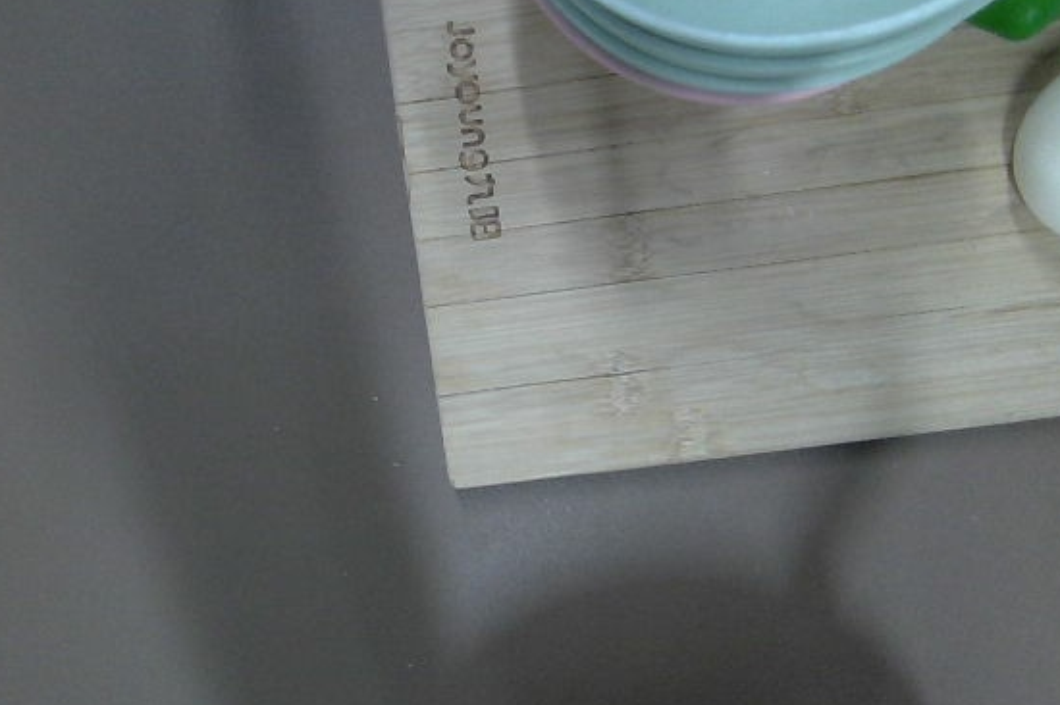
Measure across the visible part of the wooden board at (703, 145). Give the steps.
Real span ≈ 20.1 cm
Edges: (406, 181), (1026, 107)
Span in pixels = √((1026 - 406)² + (181 - 107)²) = 624 px
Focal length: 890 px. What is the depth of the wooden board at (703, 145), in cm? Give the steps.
Depth = focal length × real span / span in pixels = 890 × 20.1 / 624 = 28.7 cm
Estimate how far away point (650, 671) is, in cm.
33.1
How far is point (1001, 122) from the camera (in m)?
0.286
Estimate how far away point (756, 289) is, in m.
0.295
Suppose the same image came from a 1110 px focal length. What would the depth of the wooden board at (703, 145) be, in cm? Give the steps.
Depth = focal length × real span / span in pixels = 1110 × 20.1 / 624 = 35.8 cm
